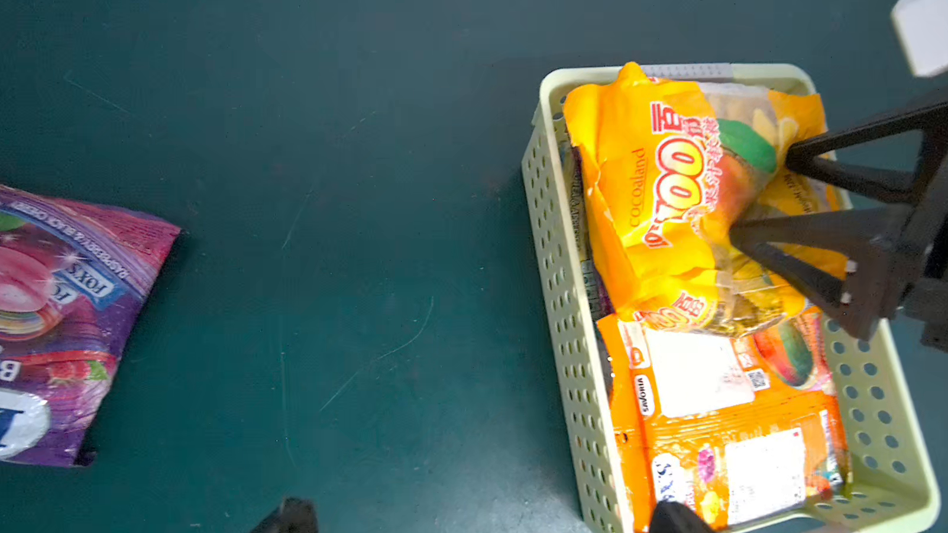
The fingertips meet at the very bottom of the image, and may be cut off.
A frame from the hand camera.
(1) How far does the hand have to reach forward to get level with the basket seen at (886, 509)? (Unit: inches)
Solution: 4.1 inches.
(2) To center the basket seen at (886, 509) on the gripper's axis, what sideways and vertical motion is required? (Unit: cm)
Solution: 25.2 centimeters to the right, then 13.4 centimeters down.
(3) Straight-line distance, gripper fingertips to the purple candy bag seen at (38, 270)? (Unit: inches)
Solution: 11.9 inches.
